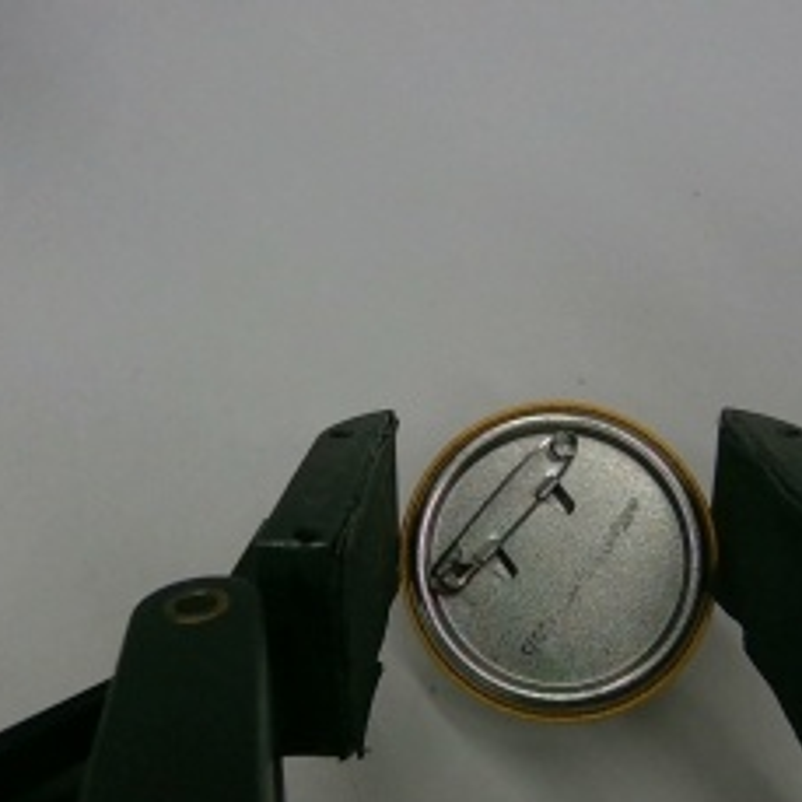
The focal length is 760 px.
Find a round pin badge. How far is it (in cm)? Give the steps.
Position in the image: (558, 558)
Opposite edges: (558, 404), (558, 719)
Apparent span = 719 - 404 = 315 px
True span ≈ 3.7 cm
Depth = focal length × true span / apparent span = 760 × 3.7 / 315 = 8.9 cm
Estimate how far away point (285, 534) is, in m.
0.070
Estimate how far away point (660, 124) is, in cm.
17.4
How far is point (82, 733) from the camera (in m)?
0.063
